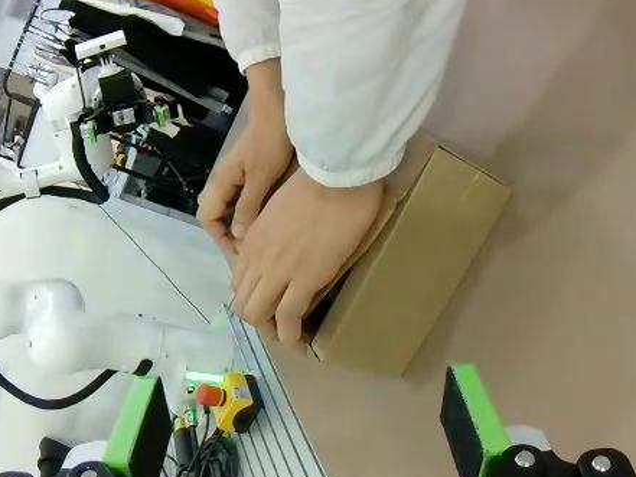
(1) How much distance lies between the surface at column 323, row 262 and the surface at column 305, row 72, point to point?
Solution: The distance is about 134 mm.
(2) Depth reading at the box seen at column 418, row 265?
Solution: Approximately 382 mm.
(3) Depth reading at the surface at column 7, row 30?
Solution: Depth: 5058 mm.
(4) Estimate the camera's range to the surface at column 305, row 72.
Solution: Its depth is about 304 mm.
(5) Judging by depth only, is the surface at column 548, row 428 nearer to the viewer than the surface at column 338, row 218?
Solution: Yep.
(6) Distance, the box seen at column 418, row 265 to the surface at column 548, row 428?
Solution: Estimated: 151 mm.
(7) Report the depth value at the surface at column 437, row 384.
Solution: Depth: 392 mm.
